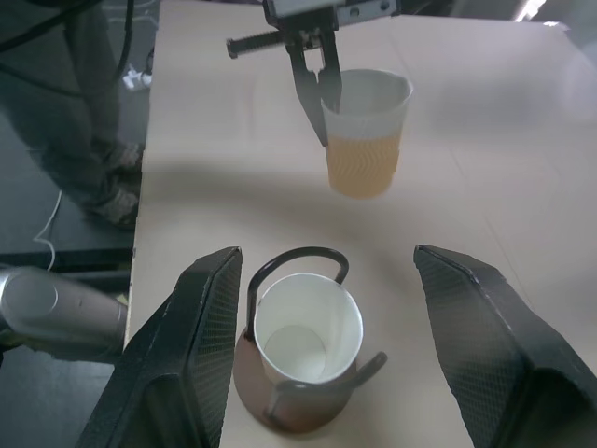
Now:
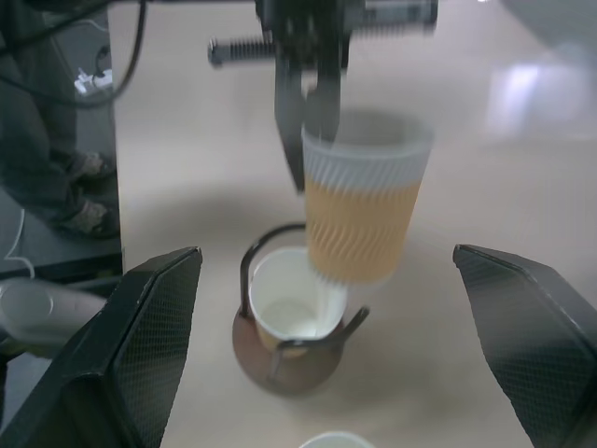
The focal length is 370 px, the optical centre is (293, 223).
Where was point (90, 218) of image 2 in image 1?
[121, 207]
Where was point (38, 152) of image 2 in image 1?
[79, 139]
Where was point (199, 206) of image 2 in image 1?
[218, 215]
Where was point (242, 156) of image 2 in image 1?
[271, 167]
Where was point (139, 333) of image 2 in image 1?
on the gripper
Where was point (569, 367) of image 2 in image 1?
on the gripper
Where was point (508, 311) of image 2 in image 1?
on the gripper
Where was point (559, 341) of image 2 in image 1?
on the gripper
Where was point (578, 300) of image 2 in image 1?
on the gripper
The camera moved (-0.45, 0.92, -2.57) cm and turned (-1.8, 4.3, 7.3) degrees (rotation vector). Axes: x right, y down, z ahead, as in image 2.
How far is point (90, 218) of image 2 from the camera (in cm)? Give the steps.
Same point in image 1: (121, 207)
Lens distortion: small
With the camera's turn undone = (121, 207) rotated by (1.8, -4.3, -7.3) degrees = (84, 219)
Shift in x = 84 - 90 = -6 px, too small to triangulate
Depth ~ 114.2 cm
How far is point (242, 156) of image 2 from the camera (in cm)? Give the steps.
Same point in image 1: (271, 167)
Lens distortion: small
With the camera's turn undone = (271, 167) rotated by (1.8, -4.3, -7.3) degrees = (235, 160)
Shift in x = 235 - 242 = -7 px, too small to triangulate
Depth ~ 43.7 cm
